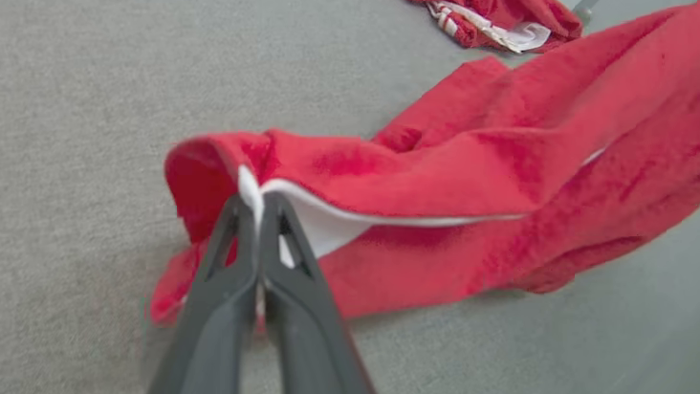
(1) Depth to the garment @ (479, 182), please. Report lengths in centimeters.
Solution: Maybe 16.6 centimeters.
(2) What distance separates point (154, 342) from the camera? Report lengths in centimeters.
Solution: Close to 18.0 centimeters.
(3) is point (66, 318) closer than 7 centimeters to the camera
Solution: no
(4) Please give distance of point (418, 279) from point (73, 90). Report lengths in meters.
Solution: It's about 0.182 meters.
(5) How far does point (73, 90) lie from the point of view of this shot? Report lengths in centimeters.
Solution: Its depth is about 21.1 centimeters.
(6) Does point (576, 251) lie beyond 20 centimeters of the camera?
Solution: yes
